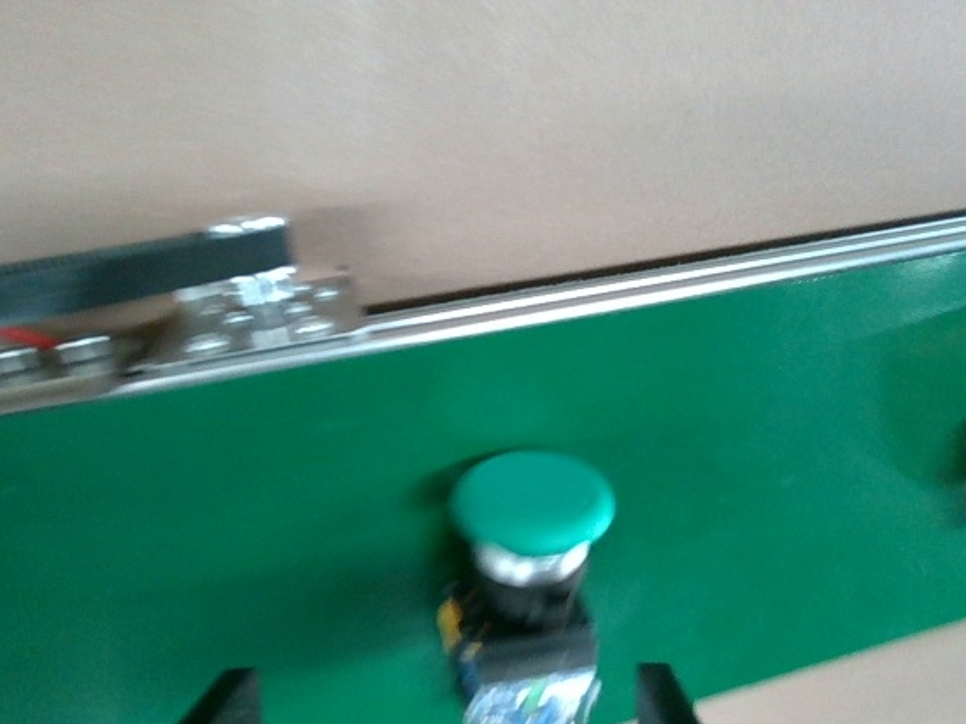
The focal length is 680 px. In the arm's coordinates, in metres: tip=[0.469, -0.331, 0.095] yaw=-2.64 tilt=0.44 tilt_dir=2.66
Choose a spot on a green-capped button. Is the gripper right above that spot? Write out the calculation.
Green-capped button: at (526, 500)
Going straight down, the gripper lands at: (429, 601)
Offset right in the picture: about 0.026 m
Offset up in the picture: about 0.036 m
Picture right, in the arm's axes = (cos(yaw), sin(yaw)) = (cos(-2.64), sin(-2.64)) = (-0.877, -0.481)
Picture up, in the arm's axes = (-sin(yaw), cos(yaw)) = (0.481, -0.877)
Move = offset right * picture right + offset up * picture up = 0.026 * (-0.877, -0.481) + 0.036 * (0.481, -0.877) = (-0.005, -0.044) m
New position = tip + move = (0.469, -0.331) + (-0.005, -0.044) = (0.464, -0.375) m
Distance to move = sqrt((-0.005)^2 + (-0.044)^2) = 0.044 m
Lined up (within 0.02 m)? 0.044 >= 0.02, so no
